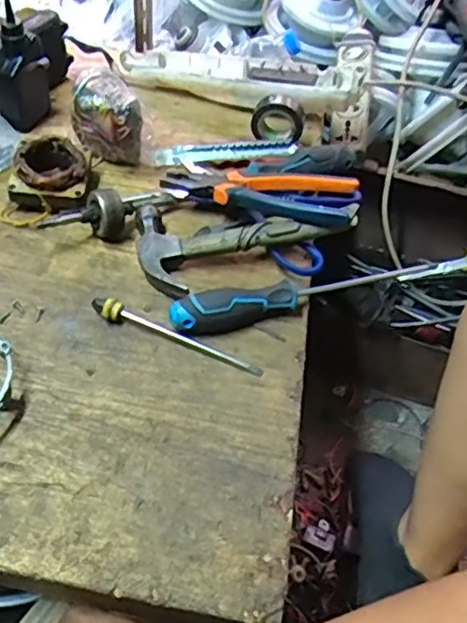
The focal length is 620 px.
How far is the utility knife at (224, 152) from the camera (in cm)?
67.5
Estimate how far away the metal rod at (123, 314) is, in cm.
53.2
